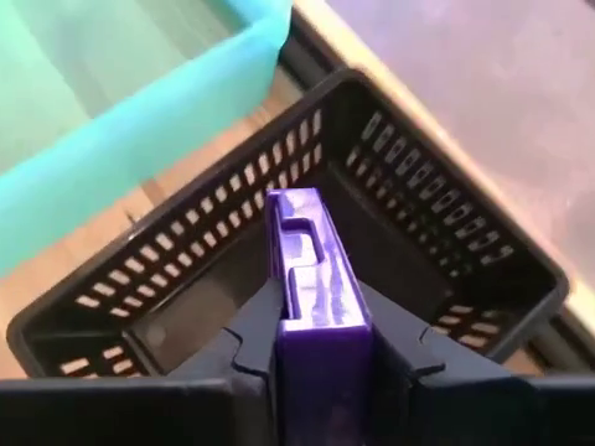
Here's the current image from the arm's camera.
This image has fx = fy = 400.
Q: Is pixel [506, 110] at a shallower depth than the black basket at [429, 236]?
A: no
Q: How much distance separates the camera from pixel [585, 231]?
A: about 0.961 m
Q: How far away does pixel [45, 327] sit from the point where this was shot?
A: about 0.127 m
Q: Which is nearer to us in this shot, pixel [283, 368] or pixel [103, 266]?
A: pixel [283, 368]
